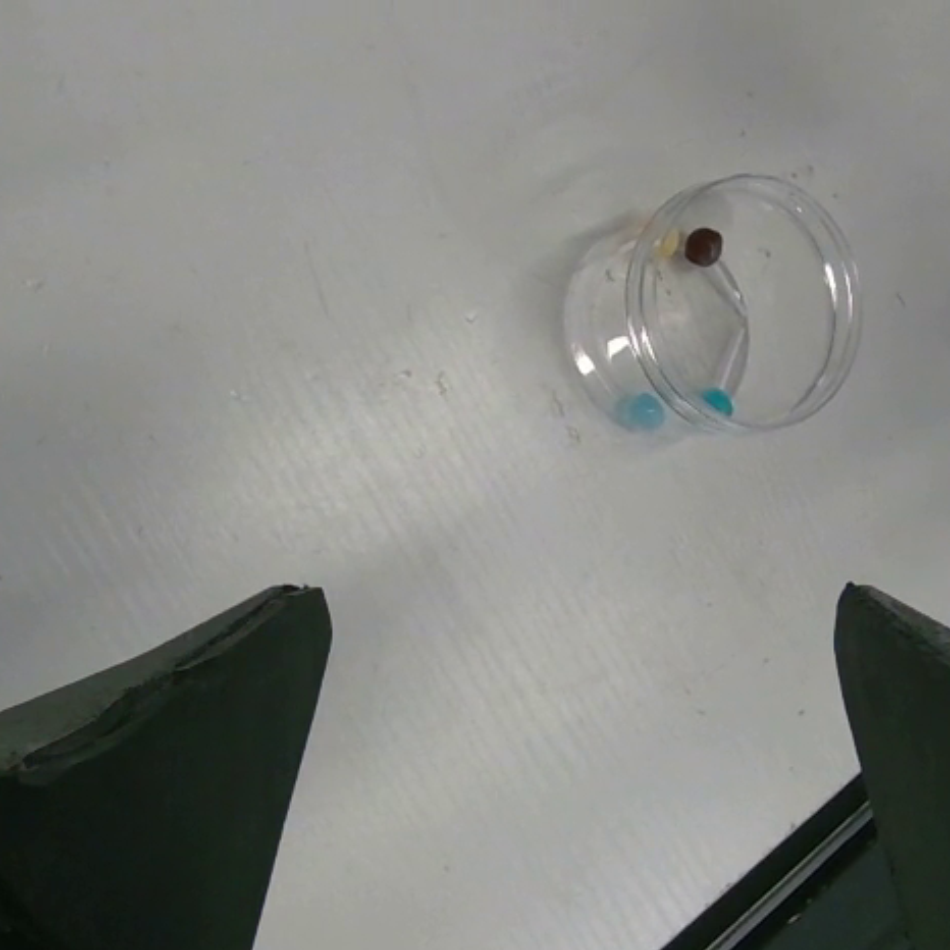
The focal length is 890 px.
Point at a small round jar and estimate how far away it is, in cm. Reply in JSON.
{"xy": [714, 341], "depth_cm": 34.5}
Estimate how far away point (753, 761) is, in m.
0.354
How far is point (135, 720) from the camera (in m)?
0.088
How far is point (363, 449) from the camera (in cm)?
28.8
